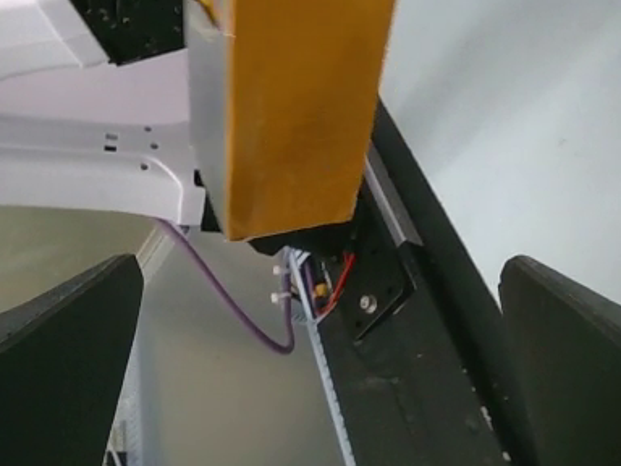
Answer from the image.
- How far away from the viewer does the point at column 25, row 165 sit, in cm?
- Close to 40.4 cm.
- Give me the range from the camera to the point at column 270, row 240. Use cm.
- 47.7 cm or so.
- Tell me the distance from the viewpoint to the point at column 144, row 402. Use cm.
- Roughly 82.9 cm.
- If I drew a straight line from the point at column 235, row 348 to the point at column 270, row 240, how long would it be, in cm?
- Close to 22.9 cm.
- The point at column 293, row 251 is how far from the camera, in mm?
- Approximately 590 mm.
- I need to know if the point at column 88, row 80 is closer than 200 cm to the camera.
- Yep.
